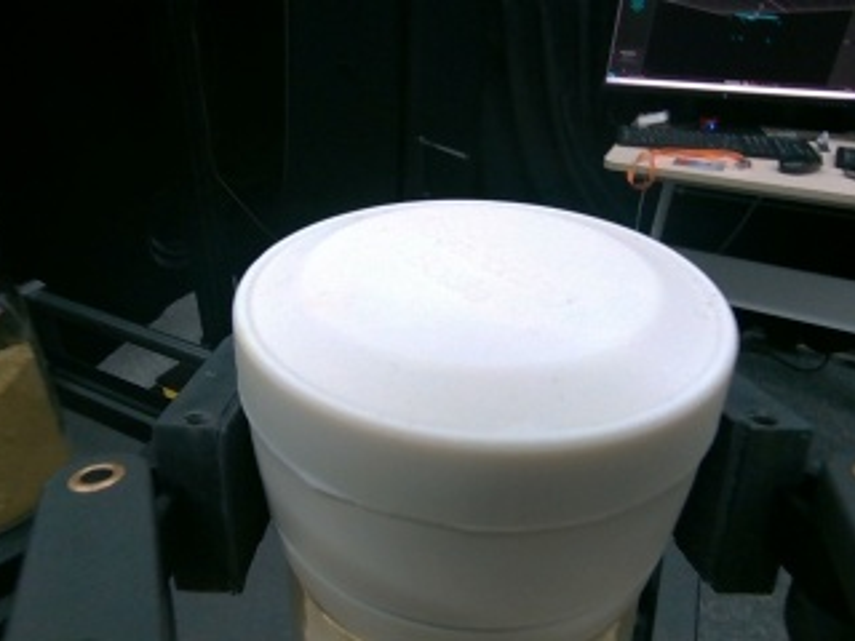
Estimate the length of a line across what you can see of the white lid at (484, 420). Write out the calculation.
Actual span ≈ 5.1 cm
Edge pixels: (249, 420), (717, 420)
Apparent span = 717 - 249 = 468 px
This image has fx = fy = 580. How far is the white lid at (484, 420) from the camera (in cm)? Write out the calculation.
Distance from the camera = focal length · actual span / apparent span = 580 · 5.1 / 468 = 6.3 cm
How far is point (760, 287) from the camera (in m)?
1.752
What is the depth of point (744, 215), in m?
1.750
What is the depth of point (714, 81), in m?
1.575
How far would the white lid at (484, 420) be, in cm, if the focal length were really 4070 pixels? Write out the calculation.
Distance from the camera = focal length · actual span / apparent span = 4070 · 5.1 / 468 = 44.4 cm
